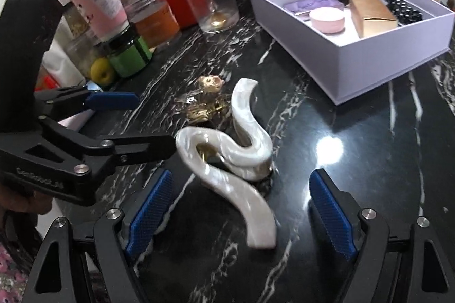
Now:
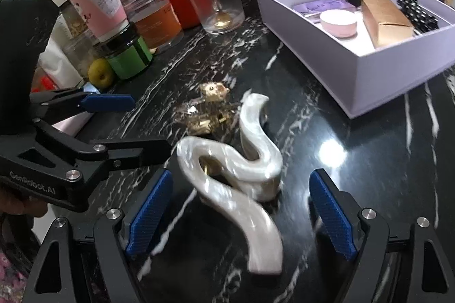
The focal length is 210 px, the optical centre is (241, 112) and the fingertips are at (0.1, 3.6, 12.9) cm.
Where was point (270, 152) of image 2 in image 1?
[260, 138]
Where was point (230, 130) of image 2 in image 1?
[226, 118]
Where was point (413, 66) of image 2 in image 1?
[396, 56]
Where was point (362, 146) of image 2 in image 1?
[347, 129]
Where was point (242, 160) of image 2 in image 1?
[236, 147]
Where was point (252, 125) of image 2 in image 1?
[243, 111]
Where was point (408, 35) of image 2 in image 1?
[391, 27]
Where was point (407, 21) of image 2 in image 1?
[392, 16]
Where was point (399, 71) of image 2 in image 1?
[383, 61]
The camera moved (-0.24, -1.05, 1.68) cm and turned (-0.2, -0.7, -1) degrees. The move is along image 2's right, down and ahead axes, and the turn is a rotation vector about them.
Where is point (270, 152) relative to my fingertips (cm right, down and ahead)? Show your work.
Match in image 1: (260, 138)
Lens distortion: too large to triangulate
Estimated depth ≈ 11.6 cm
Right of the camera = (x - centre x) × depth / focal length = (270 - 241) × 11.6 / 210 = 1.6 cm
Down from the camera = (y - centre y) × depth / focal length = (152 - 112) × 11.6 / 210 = 2.2 cm
From the fingertips = (right, down, depth) - fingertips = (1.6, 2.2, 11.6) - (0.1, 3.6, 12.9) = (1.5, -1.4, -1.3) cm
Between the fingers? maybe
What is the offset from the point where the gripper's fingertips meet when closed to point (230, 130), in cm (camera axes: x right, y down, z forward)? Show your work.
Match in image 1: (226, 118)
Lens distortion: small
With the camera's turn undone = (226, 118) rotated by (0.2, 0.7, 1) degrees = (228, 117)
Shift in y = 117 - 130 = -13 px
Pixels from centre = 117 - 112 = 5 px
Depth = (focal length × move down - pixels from centre × move ahead) / shift = (210 × (-1.05) - 5 × 1.68) / (-13) = (-220.5 - 8.4) / (-13) = -228.9 / (-13) = 17.6 cm
Right of the camera = (x - centre x) × depth / focal length = (230 - 241) × 17.6 / 210 = -0.9 cm
Down from the camera = (y - centre y) × depth / focal length = (130 - 112) × 17.6 / 210 = 1.5 cm
From the fingertips = (right, down, depth) - fingertips = (-0.9, 1.5, 17.6) - (0.1, 3.6, 12.9) = (-1.0, -2.1, 4.7) cm
Between the fingers? no
